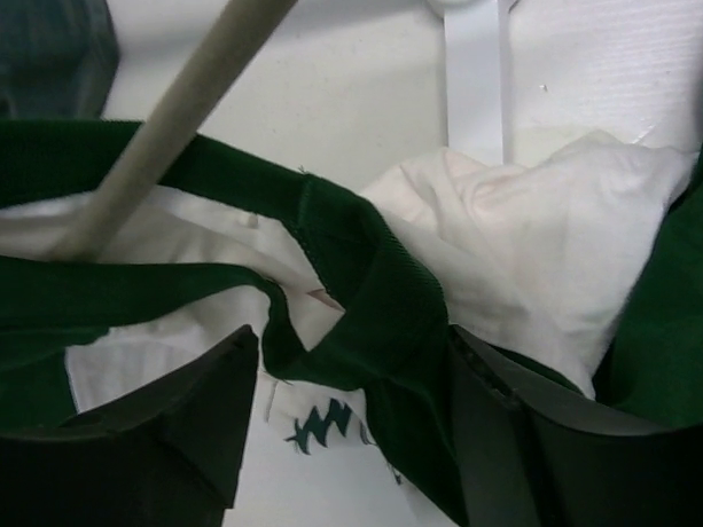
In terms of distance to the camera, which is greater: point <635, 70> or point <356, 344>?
point <635, 70>
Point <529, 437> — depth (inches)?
3.0
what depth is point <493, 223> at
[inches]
7.2
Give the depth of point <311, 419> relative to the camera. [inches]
9.1
